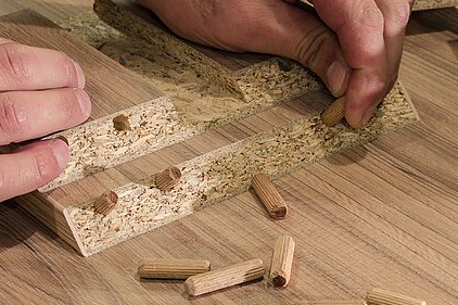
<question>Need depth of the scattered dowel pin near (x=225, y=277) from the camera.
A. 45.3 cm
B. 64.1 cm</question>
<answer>B</answer>
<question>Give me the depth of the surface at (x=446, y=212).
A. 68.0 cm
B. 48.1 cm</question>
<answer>A</answer>
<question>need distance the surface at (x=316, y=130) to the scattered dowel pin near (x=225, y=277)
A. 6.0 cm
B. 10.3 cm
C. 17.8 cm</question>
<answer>B</answer>
